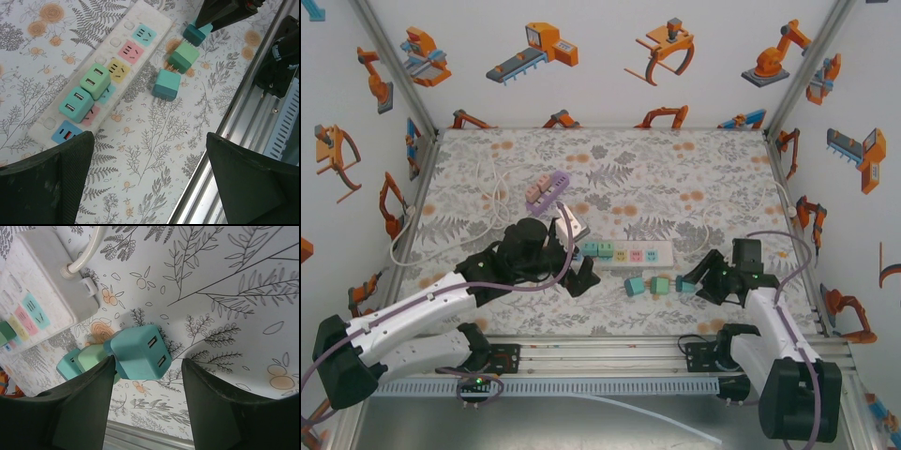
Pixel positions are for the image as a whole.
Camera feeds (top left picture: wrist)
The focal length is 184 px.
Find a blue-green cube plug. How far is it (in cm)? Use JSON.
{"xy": [166, 85], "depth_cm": 31.2}
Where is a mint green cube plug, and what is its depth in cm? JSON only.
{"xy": [183, 55], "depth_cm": 32.9}
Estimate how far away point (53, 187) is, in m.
0.087
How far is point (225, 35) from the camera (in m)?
0.386
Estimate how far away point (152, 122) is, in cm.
32.4
